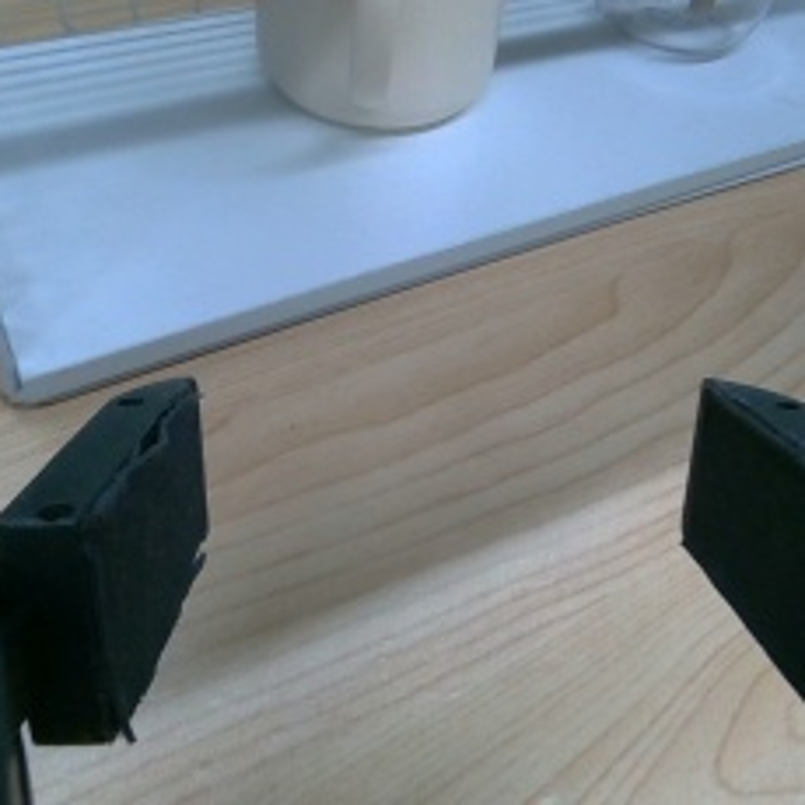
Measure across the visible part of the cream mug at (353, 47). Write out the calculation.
Physical span ≈ 7.8 cm
Edges: (260, 47), (495, 47)
Span in pixels = 495 − 260 = 235 px
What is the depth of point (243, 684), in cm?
16.3
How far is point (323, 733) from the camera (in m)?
0.159
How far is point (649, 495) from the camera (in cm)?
20.2
